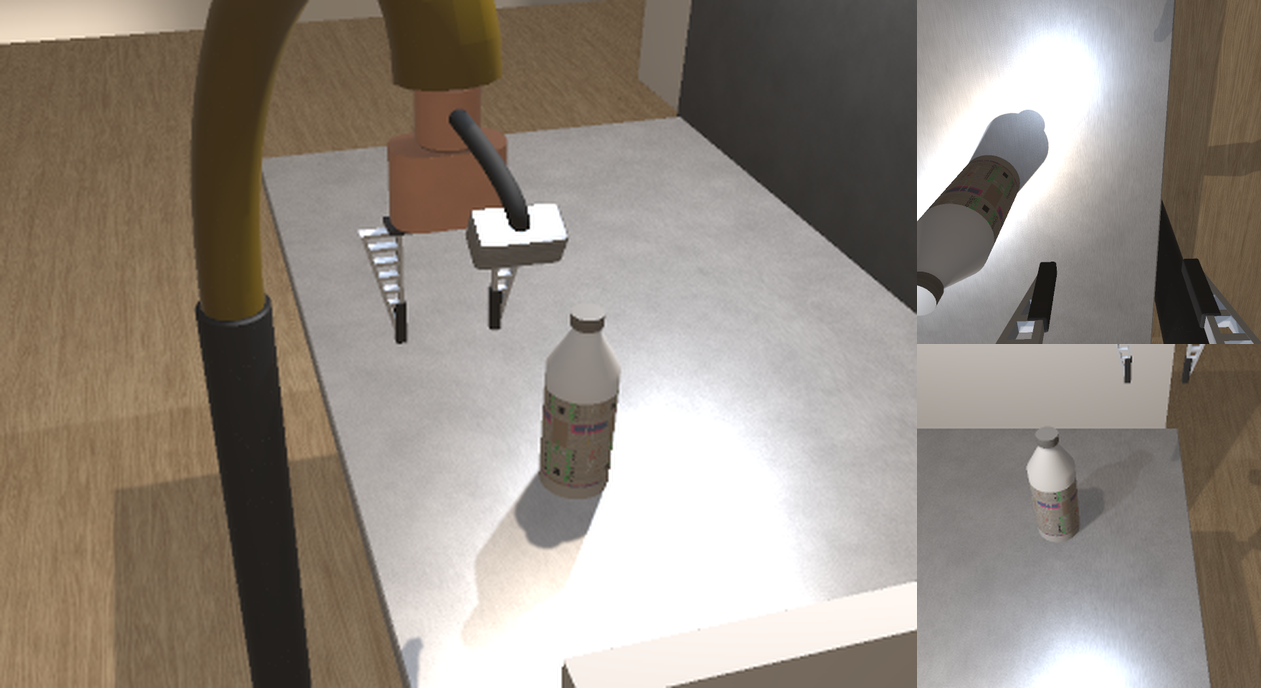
* **depth to the bottle at pixel (956,232):** 271 mm.
* **depth at the point at (1079,22):** 330 mm.
* **the point at (942,145) or the point at (1182,140) in front:** The point at (942,145).
